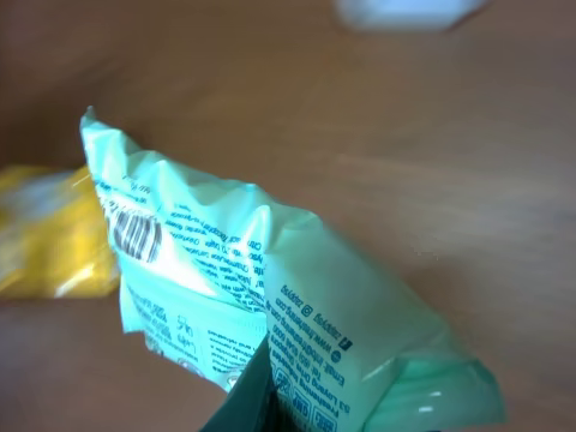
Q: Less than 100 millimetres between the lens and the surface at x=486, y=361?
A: no
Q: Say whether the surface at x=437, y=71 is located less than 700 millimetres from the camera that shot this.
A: yes
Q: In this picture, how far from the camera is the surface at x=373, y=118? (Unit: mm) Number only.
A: 292
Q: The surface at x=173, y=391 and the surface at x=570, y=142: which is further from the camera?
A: surface at x=173, y=391
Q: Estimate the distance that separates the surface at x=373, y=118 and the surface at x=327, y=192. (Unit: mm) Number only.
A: 67
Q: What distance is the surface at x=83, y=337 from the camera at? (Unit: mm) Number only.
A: 369
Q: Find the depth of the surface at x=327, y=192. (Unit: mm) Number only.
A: 298
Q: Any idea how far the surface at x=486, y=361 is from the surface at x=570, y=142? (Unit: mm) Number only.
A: 152
